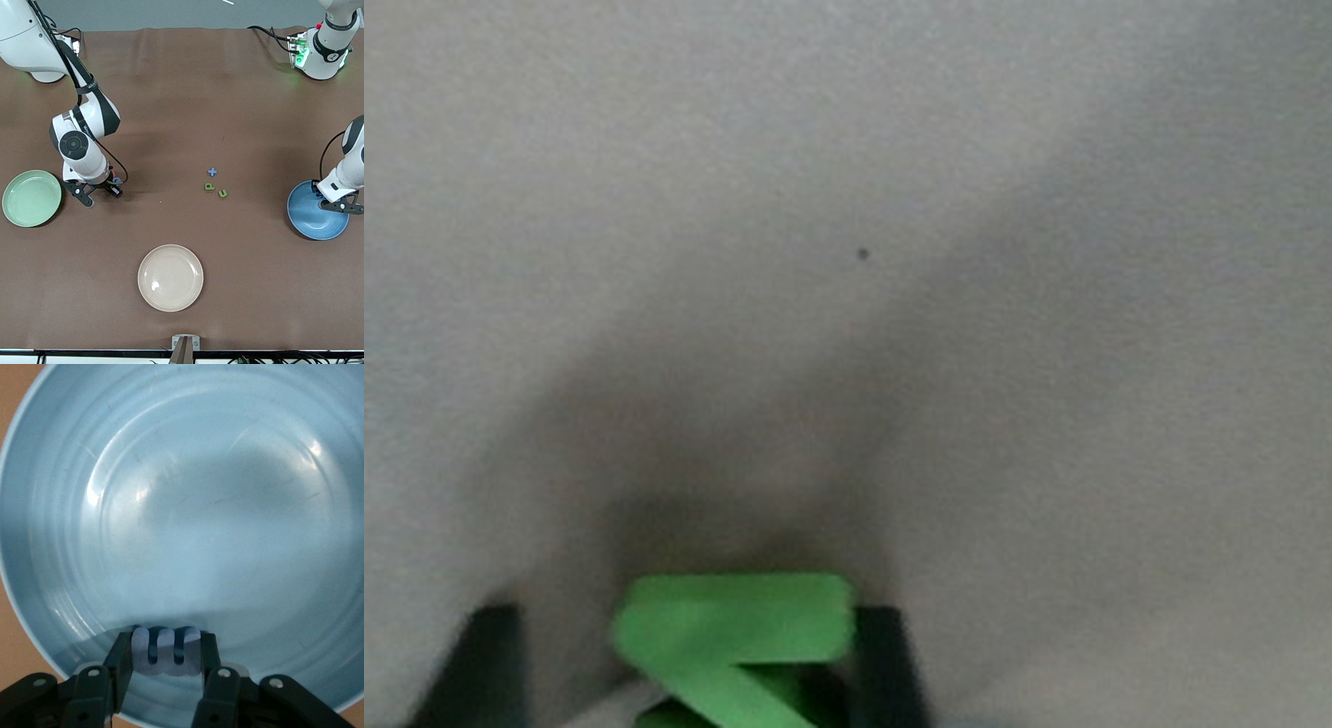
- How far from the camera would you say the spot at 1114,194 is?
[1] 25.6 centimeters
[2] 14.8 centimeters
- 2
- Camera distance of the spot at 965,515?
[1] 15.8 centimeters
[2] 24.3 centimeters
- 1
- Where along the depth axis is the spot at 497,703, counting from the camera?
[1] 14.3 centimeters
[2] 6.8 centimeters
- 1
- From where this photo was taken, how far away is the spot at 896,234?
[1] 14.7 centimeters
[2] 6.8 centimeters
- 1
- how far away is the spot at 1258,515 from the camera in this shot
[1] 25.6 centimeters
[2] 6.3 centimeters
[3] 16.1 centimeters
[4] 10.1 centimeters
- 3
- How far does the camera sit from the spot at 819,631?
[1] 23.7 centimeters
[2] 14.9 centimeters
- 2
